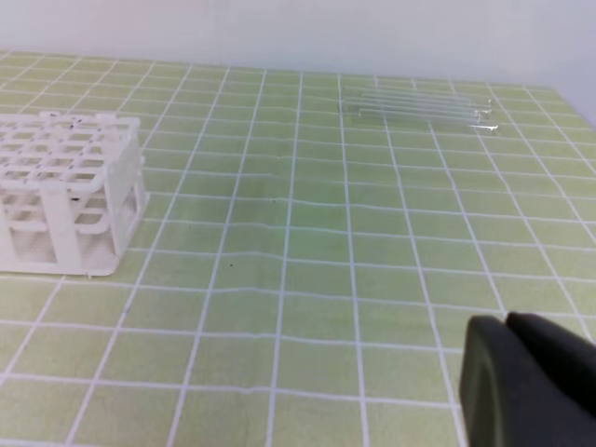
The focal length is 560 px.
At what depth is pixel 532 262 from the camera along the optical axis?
40.6 cm

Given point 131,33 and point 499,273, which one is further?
point 131,33

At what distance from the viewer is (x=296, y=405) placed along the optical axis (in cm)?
28.8

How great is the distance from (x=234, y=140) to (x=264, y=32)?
24.2 centimetres

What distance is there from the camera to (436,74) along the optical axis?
2.451ft

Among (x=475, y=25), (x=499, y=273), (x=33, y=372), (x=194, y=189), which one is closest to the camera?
(x=33, y=372)

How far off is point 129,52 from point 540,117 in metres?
0.516

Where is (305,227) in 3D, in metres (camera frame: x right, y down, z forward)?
(0.014, -0.009, 0.430)

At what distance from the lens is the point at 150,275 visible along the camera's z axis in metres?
0.372

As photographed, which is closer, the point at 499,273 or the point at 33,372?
the point at 33,372

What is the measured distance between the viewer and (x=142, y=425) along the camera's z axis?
275 millimetres

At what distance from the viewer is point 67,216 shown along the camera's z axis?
1.111 ft

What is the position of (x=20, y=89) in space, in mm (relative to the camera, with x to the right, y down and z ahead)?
(-297, -166, 632)

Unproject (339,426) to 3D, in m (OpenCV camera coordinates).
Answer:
(0.025, 0.092, 0.279)

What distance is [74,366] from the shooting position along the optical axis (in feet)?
0.997

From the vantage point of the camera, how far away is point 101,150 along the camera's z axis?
37.7cm

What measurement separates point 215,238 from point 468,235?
19.2 cm

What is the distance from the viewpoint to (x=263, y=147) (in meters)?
0.544

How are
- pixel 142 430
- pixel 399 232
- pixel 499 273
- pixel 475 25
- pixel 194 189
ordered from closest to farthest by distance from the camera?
pixel 142 430 → pixel 499 273 → pixel 399 232 → pixel 194 189 → pixel 475 25

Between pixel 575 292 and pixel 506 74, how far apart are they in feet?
1.482

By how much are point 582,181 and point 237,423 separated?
1.325ft

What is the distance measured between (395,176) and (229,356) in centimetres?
26.3

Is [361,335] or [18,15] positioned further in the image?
[18,15]
